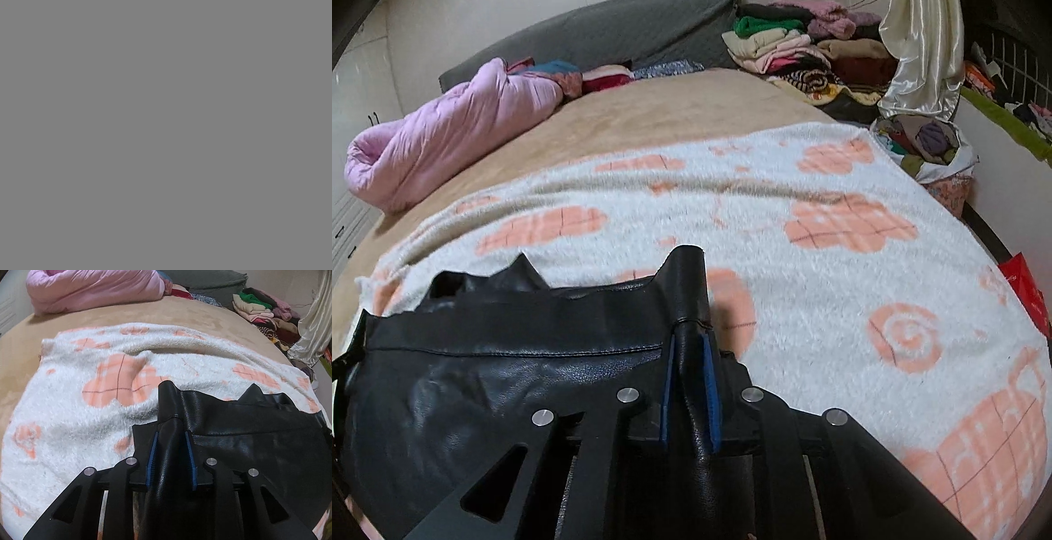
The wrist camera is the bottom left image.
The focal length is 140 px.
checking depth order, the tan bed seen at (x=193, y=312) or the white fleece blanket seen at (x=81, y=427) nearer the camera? The white fleece blanket.
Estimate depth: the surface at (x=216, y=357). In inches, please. 11.9in.
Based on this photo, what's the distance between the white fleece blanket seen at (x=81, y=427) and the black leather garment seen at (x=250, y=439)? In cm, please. 18.3cm.
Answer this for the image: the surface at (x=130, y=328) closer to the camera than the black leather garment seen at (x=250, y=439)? No.
